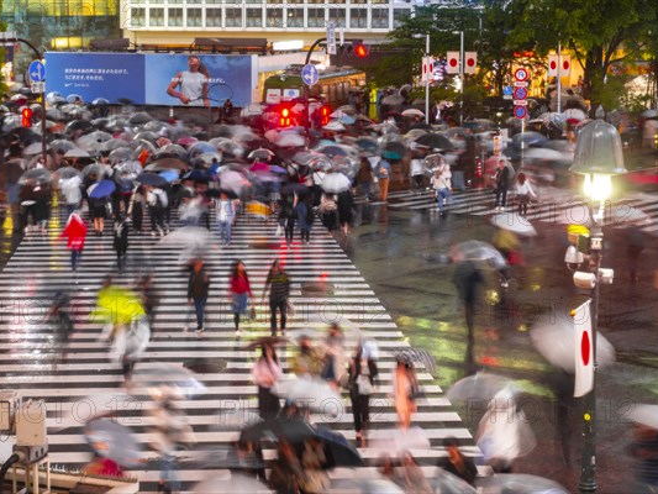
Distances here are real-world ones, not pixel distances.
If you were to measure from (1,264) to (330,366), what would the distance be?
50.2 feet

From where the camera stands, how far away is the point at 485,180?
47.7 metres

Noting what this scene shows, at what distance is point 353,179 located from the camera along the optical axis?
4215 cm

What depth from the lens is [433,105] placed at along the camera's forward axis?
7202cm

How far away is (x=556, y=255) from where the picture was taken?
108 feet

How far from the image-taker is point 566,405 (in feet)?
63.5

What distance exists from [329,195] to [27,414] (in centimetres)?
2806

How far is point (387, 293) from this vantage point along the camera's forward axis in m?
28.8

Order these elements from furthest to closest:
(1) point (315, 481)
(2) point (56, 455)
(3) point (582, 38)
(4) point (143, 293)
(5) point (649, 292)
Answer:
(3) point (582, 38)
(5) point (649, 292)
(4) point (143, 293)
(2) point (56, 455)
(1) point (315, 481)

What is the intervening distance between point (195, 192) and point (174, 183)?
177 cm

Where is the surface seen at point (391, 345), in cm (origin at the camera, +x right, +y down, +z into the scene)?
(112, 175, 2413)

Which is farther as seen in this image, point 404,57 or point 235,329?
point 404,57

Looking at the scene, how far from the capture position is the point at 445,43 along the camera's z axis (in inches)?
2995

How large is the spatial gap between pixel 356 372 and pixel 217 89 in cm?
5072

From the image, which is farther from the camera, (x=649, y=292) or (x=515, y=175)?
(x=515, y=175)

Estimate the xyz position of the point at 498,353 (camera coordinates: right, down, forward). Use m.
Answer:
(2.89, 1.83, 23.21)

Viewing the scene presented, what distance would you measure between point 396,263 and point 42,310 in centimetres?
882

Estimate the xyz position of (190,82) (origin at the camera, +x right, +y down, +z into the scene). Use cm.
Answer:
(-689, -821, 6769)

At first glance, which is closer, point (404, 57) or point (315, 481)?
point (315, 481)

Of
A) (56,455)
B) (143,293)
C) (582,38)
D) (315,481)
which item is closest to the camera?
(315,481)

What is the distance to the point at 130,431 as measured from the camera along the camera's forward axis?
1776cm

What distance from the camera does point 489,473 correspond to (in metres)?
16.1

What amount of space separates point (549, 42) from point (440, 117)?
21.9 feet
